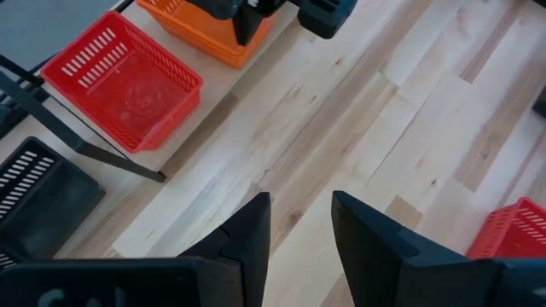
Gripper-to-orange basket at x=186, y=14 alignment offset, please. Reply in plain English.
Just 5.5 in left and 4.5 in up.
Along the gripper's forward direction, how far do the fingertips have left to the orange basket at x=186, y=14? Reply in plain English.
The orange basket at x=186, y=14: 13.6 in.
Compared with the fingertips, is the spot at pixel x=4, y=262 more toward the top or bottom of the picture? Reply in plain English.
The spot at pixel x=4, y=262 is nearer the bottom of the picture than the fingertips.
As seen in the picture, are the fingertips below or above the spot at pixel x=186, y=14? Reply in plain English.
The fingertips appear below the spot at pixel x=186, y=14 in the picture.
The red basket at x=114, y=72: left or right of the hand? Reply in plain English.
My answer: left.
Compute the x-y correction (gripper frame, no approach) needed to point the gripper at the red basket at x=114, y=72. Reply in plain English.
Shift 9.0 in left and 1.4 in up.
